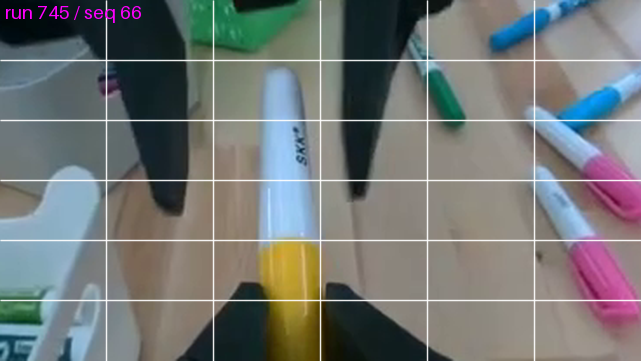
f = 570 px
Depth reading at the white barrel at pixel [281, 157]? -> Judging by eye, the white barrel at pixel [281, 157] is 124 mm from the camera.
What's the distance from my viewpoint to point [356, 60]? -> Measured from the camera, point [356, 60] is 122 mm away.
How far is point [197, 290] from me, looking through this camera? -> Point [197, 290] appears at a camera distance of 249 mm.
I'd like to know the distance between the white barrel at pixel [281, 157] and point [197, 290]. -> The real-world distance between the white barrel at pixel [281, 157] and point [197, 290] is approximately 144 mm.
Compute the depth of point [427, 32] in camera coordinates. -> In camera coordinates, point [427, 32] has a depth of 406 mm.
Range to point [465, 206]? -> The distance from the camera to point [465, 206] is 278 mm.
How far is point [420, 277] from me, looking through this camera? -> From the lens, point [420, 277] is about 248 mm away.
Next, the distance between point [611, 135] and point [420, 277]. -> The distance of point [611, 135] from point [420, 277] is about 139 mm.
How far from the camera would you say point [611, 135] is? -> The camera is separated from point [611, 135] by 311 mm.
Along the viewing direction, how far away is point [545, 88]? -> The estimated depth of point [545, 88] from the camera is 346 mm.
